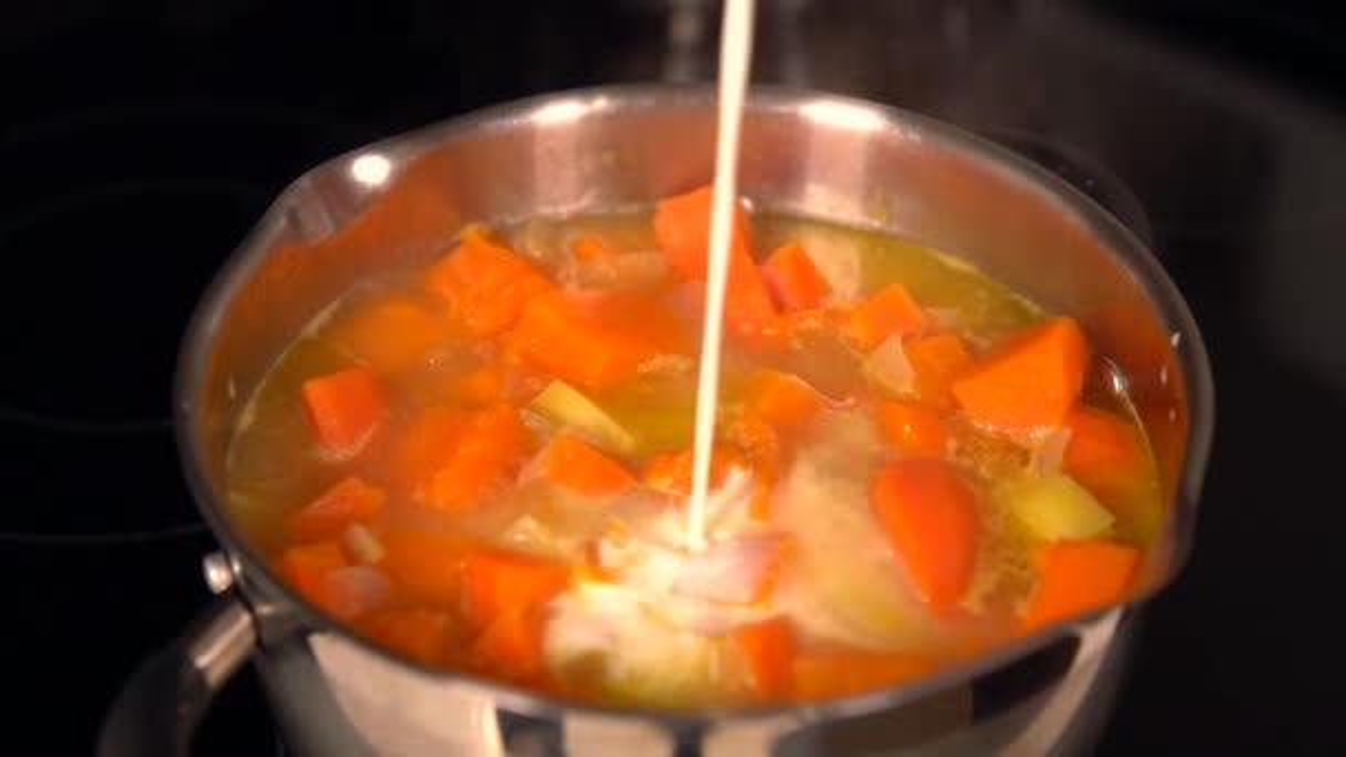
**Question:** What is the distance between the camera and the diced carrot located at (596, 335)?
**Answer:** 569 mm.

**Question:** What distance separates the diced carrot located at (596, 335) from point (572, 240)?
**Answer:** 44 mm.

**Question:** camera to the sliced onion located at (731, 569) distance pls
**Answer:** 513 mm.

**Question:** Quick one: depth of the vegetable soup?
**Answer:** 536 mm.

